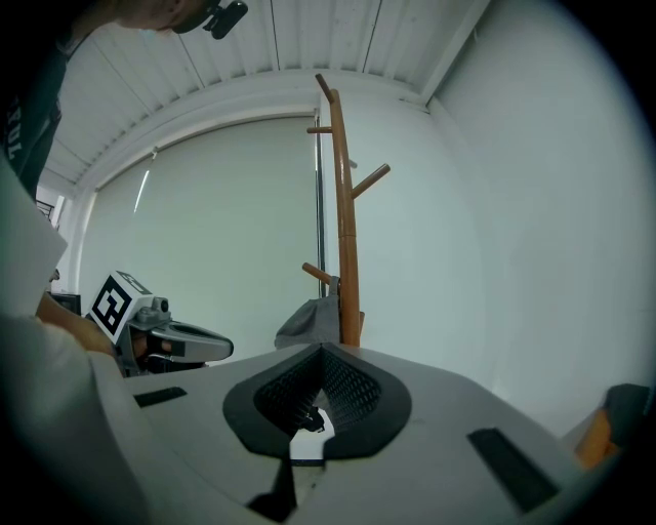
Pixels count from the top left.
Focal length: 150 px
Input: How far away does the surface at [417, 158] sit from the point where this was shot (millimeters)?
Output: Roughly 717 mm.
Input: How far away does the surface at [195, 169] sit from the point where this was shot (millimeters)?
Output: Roughly 813 mm.
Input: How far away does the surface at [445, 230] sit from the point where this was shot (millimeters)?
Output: Roughly 699 mm.
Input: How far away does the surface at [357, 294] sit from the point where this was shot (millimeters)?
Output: Roughly 243 mm.
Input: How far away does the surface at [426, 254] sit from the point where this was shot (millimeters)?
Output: Roughly 683 mm.
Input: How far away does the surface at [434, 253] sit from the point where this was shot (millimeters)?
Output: Roughly 687 mm.
